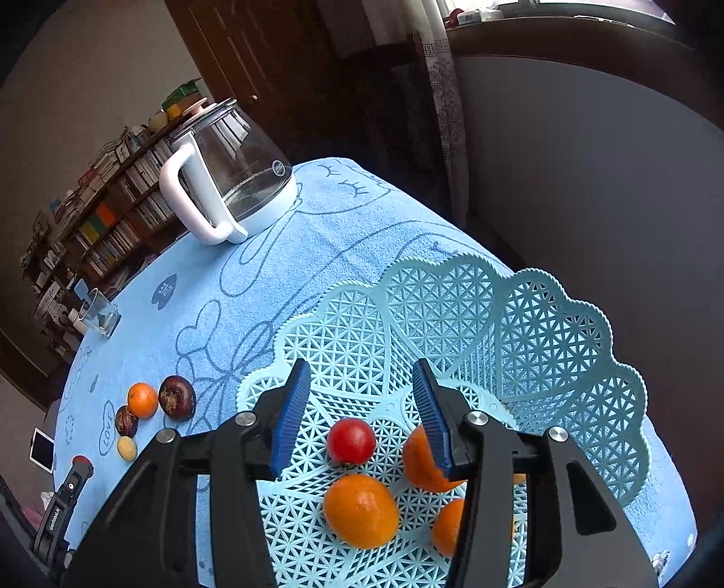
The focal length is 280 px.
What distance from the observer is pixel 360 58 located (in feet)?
2.59

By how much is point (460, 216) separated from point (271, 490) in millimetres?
1155

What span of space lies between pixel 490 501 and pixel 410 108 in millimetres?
1088

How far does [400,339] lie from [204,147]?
321mm

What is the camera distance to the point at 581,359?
0.360 ft

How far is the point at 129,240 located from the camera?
1.51 m

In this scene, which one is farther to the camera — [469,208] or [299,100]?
[299,100]

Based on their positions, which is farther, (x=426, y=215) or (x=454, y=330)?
(x=426, y=215)

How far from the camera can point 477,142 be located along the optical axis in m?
0.82

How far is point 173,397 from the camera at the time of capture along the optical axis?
201 millimetres

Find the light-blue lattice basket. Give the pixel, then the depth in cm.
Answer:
(566, 317), 11.9 cm

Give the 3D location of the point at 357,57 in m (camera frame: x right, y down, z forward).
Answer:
(-0.004, -0.942, 0.794)

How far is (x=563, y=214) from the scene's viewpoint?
0.58m

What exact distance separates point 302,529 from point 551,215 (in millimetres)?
860

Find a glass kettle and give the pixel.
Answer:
(226, 181)

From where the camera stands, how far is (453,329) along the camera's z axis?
6.55 inches

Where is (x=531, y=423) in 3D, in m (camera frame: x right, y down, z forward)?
(0.100, 0.074, 0.126)

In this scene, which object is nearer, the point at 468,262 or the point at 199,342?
the point at 468,262

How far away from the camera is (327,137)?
158.2 centimetres
